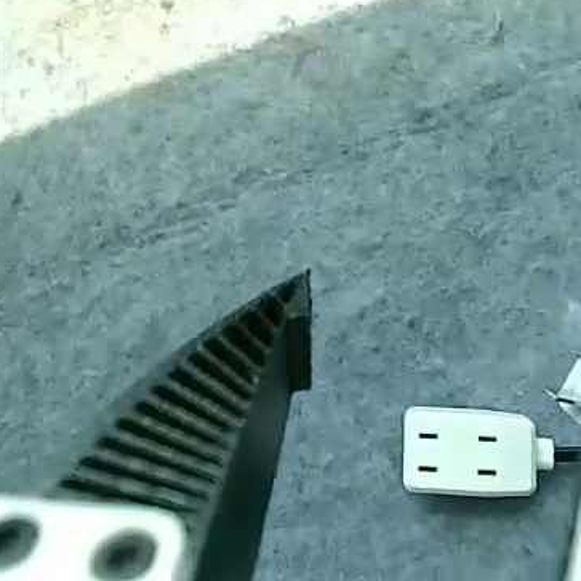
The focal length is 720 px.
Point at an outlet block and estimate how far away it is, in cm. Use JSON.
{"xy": [474, 452], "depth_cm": 26.4}
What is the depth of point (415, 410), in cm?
27.1
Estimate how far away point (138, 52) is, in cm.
32.9
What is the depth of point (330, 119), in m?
0.312
